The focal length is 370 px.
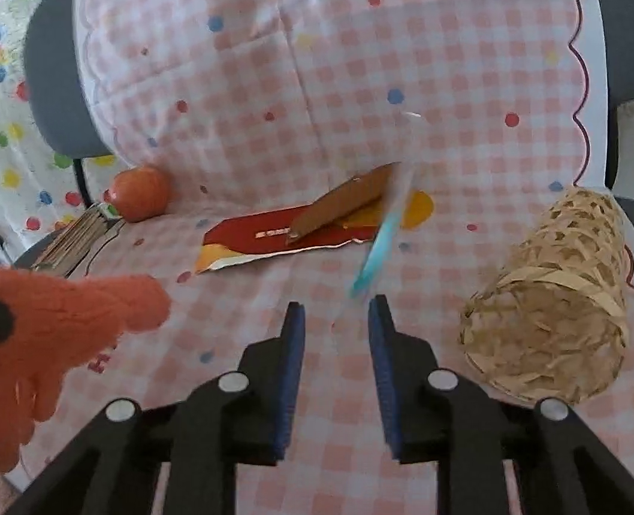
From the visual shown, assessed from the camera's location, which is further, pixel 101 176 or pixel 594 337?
pixel 101 176

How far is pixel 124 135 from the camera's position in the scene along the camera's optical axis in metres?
0.403

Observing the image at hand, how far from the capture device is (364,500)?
15.7 centimetres

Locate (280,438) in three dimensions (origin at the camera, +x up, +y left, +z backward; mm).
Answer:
(-39, 8, -72)

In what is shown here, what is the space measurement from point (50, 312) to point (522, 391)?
0.247 m

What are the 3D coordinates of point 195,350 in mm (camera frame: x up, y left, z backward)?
(-66, 85, -244)

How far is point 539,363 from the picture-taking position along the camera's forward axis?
0.190 meters

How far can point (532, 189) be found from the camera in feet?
1.048

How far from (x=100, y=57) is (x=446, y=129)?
1.337 ft

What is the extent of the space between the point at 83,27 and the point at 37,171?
44.1 centimetres

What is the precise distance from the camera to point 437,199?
339 millimetres

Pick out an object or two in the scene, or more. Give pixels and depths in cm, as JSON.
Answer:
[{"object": "woven straw basket", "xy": [550, 299], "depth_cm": 21.9}]

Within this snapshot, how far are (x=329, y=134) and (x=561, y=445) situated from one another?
34.7cm

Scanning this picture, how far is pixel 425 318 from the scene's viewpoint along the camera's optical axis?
0.238 m

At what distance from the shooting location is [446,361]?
210 mm

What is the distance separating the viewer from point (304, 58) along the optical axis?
1.006 ft

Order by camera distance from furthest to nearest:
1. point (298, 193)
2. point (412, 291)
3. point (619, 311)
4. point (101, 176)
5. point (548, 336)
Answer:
point (101, 176) → point (298, 193) → point (412, 291) → point (548, 336) → point (619, 311)

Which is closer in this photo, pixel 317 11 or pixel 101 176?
pixel 317 11
